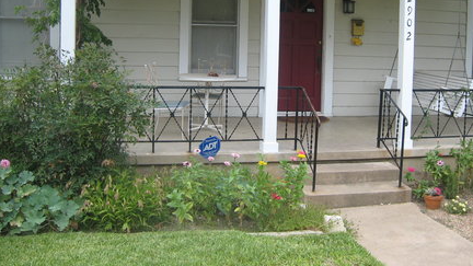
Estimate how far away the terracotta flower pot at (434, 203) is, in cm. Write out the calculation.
Edge pixels: (423, 200), (443, 200)
Real size ≈ 21.2 cm
Size in pixels = 443 - 423 = 20 px
Focal length ≈ 530 px
Depth = focal length × real size / size in pixels = 530 × 21.2 / 20 = 561.8 cm
